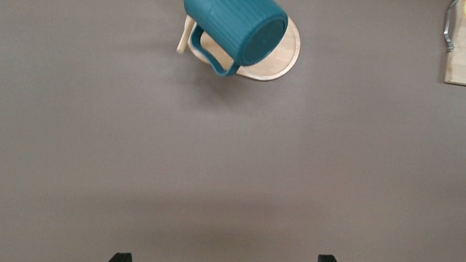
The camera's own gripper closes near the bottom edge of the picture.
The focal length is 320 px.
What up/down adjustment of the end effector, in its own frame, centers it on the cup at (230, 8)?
Up by 0.186 m

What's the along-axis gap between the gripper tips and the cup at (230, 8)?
0.177 m

